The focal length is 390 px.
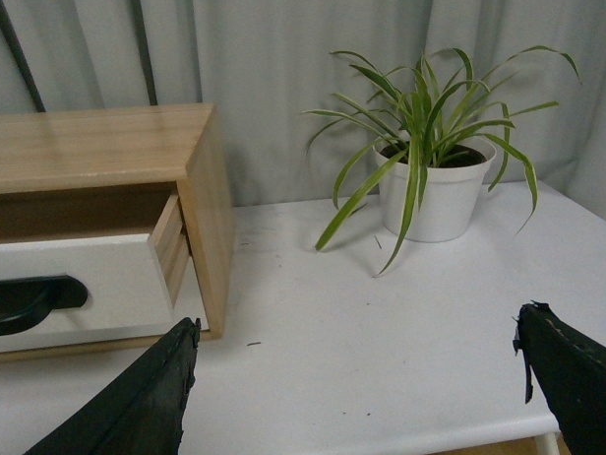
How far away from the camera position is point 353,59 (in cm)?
60.7

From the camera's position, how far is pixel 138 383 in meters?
0.075

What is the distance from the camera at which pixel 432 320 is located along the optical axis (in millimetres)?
465

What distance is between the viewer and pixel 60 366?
42.1 cm

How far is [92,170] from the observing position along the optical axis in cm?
34.2

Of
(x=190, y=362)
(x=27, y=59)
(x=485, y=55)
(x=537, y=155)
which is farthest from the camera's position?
(x=537, y=155)

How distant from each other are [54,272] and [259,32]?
446mm

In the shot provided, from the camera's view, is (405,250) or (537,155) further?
(537,155)

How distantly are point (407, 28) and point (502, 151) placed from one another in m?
0.278

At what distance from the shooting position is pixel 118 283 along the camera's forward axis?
0.916 feet

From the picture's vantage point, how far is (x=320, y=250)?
23.65 inches

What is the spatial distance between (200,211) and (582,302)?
47.0cm

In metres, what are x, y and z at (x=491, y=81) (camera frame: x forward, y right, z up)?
(0.633, 0.308, 0.239)

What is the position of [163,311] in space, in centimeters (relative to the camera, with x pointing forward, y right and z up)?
(29.7, -10.6, -6.4)

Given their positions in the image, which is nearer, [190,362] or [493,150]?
[190,362]

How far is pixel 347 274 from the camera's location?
54.8 centimetres

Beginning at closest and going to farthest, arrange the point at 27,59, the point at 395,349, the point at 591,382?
the point at 591,382, the point at 395,349, the point at 27,59

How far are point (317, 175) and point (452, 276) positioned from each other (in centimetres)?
29.5

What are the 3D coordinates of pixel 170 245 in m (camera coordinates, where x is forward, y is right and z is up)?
(0.311, -0.105, -0.015)

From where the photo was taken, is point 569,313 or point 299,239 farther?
point 299,239

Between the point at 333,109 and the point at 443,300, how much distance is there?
0.347 metres

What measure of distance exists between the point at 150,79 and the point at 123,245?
0.420 meters

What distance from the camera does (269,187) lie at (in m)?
0.706
